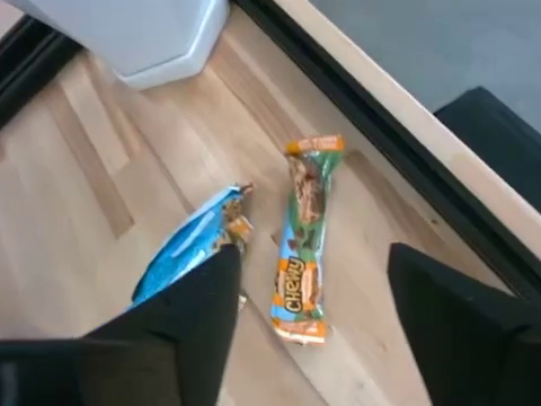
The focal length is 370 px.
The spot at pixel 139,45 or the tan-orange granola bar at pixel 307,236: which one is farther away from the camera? The spot at pixel 139,45 lies farther out.
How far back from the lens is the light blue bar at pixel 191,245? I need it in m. 0.25 m, roughly.
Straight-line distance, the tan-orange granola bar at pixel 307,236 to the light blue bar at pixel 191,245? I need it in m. It comes to 0.08 m.
